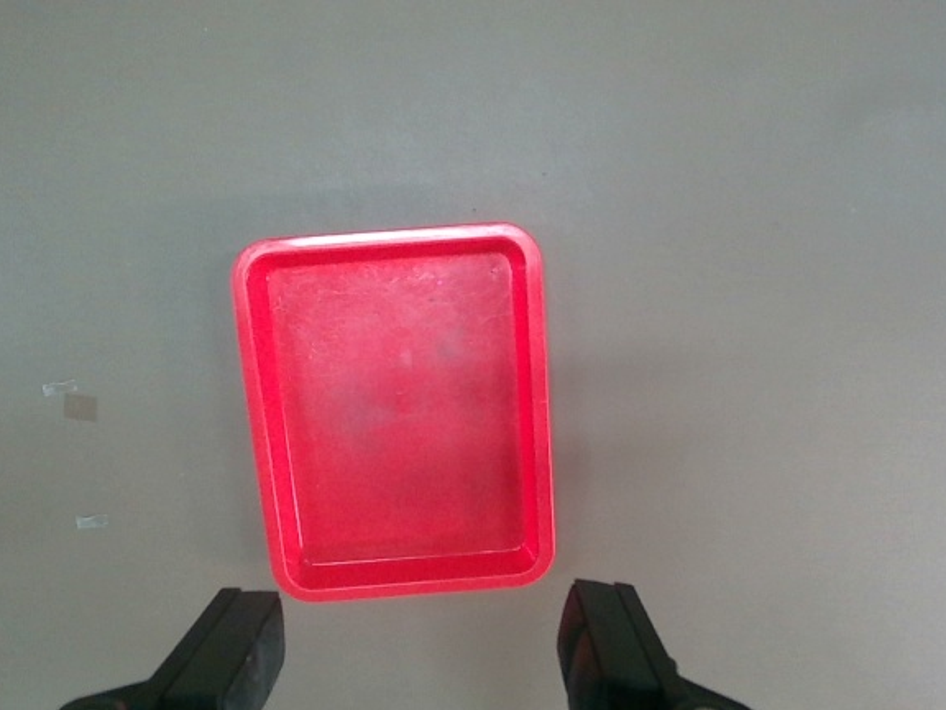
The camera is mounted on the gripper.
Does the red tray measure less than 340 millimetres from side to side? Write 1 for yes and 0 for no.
1
